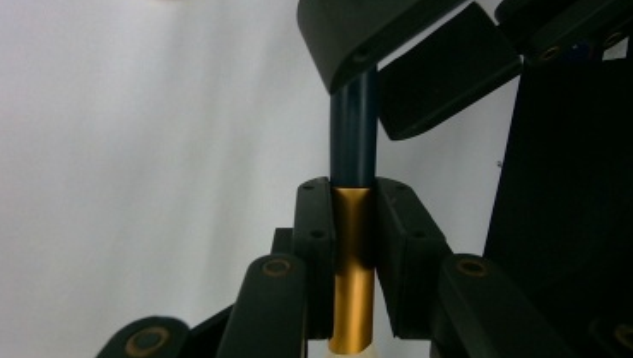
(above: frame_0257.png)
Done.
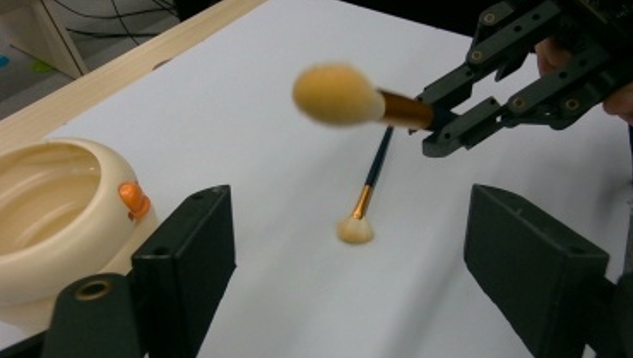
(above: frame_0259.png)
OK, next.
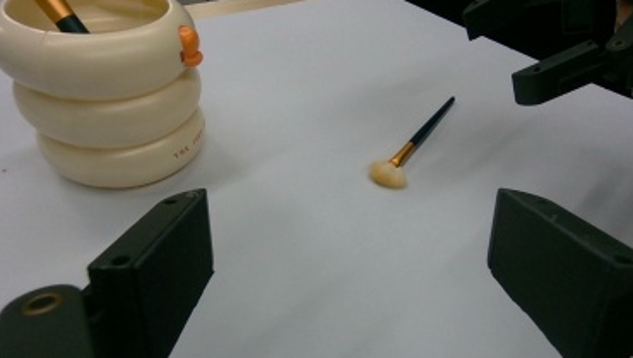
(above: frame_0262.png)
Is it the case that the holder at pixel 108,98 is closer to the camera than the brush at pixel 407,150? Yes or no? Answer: yes
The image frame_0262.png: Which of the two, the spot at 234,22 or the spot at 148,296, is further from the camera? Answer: spot at 234,22
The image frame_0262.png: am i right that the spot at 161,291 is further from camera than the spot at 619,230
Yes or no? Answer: no
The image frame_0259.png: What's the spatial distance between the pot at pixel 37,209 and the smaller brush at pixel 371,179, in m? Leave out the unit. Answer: 0.245
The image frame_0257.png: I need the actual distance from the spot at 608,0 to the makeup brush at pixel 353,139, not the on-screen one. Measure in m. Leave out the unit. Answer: 0.072
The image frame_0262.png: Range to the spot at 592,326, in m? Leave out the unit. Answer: 0.067
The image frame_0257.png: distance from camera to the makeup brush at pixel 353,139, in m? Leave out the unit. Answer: 0.089
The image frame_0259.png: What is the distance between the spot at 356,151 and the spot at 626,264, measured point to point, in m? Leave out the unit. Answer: 0.234
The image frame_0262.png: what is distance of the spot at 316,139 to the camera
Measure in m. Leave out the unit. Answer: 0.302
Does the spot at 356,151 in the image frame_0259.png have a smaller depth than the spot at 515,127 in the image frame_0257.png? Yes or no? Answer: no
